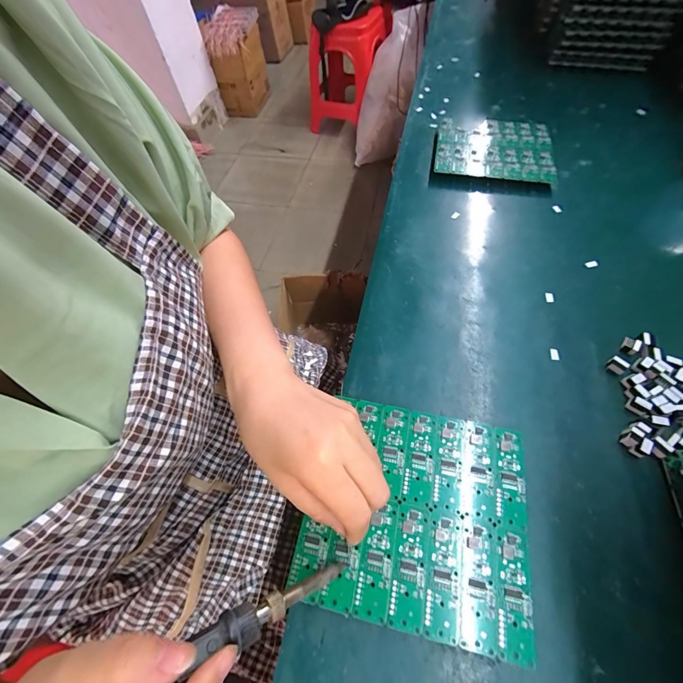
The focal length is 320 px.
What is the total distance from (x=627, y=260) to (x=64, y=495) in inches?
20.24

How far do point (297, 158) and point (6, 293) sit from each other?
1759 mm

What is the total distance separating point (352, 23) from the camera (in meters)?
1.278

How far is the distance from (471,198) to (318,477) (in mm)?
391

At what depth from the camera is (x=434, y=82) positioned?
0.570 meters

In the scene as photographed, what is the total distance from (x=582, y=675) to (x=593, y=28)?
82.9 centimetres

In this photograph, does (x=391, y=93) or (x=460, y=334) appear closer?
(x=460, y=334)

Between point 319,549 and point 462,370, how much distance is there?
18.5 centimetres

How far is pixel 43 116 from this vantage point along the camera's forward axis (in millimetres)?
140

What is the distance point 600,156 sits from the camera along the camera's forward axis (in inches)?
17.34

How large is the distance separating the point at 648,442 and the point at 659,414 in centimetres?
3.1

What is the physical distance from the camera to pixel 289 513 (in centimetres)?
35.3

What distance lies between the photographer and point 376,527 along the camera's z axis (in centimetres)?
22.2

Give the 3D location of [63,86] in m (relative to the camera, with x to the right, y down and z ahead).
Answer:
(-0.127, -0.116, 0.147)

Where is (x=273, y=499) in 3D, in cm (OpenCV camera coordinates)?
(-6.7, 15.4, 31.4)

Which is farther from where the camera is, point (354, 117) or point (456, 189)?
point (354, 117)

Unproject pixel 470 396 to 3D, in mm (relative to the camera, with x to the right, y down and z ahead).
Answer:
(113, 48, 282)

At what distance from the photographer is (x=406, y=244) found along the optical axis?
1.218ft

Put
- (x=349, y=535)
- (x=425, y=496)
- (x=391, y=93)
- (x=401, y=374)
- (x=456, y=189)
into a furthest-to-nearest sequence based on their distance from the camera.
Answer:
(x=391, y=93) → (x=456, y=189) → (x=401, y=374) → (x=425, y=496) → (x=349, y=535)

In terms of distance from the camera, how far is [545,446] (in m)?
0.255

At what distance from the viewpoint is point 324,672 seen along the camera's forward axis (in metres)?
0.196

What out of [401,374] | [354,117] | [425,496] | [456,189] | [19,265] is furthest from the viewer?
[354,117]

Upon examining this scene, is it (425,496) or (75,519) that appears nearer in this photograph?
(75,519)
